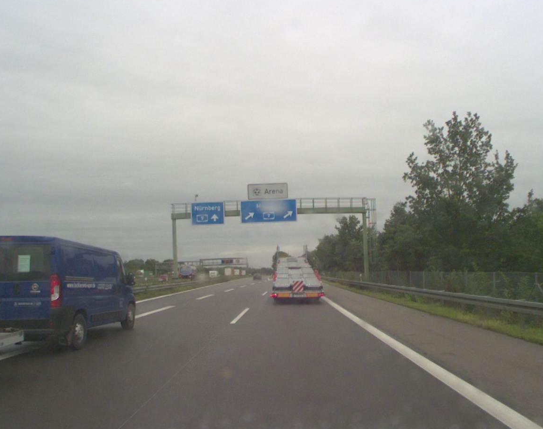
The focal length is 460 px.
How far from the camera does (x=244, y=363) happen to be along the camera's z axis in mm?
7297

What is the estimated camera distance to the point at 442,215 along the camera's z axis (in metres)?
27.9

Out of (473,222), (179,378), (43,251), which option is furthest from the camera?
(473,222)

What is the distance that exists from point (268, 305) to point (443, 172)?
16.9 metres

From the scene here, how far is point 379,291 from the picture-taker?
1159 inches

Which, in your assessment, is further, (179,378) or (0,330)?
(0,330)

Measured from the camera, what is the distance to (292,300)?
20954 mm

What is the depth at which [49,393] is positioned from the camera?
5490mm

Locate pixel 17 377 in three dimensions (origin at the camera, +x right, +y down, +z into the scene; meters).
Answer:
(-3.80, 2.41, 6.64)

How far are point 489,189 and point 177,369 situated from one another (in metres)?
25.5

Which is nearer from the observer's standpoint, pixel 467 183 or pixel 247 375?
pixel 247 375

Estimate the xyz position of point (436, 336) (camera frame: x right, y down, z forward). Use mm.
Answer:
(3771, 2746, 10100)

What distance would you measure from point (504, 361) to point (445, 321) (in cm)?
585

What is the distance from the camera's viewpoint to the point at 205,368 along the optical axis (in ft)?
23.2

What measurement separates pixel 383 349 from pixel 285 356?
6.33 ft

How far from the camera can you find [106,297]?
35.3 feet

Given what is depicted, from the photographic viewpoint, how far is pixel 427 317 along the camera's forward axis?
14292 mm

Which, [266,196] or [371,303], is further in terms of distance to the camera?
[266,196]

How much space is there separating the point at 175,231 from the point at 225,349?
37071mm

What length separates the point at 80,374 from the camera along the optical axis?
6800mm

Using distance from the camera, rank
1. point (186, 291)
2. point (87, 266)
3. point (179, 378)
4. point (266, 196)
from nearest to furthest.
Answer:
point (179, 378), point (87, 266), point (186, 291), point (266, 196)

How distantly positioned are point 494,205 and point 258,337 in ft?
69.5

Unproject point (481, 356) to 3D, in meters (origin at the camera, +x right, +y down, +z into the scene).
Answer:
(3.70, 2.47, 7.74)
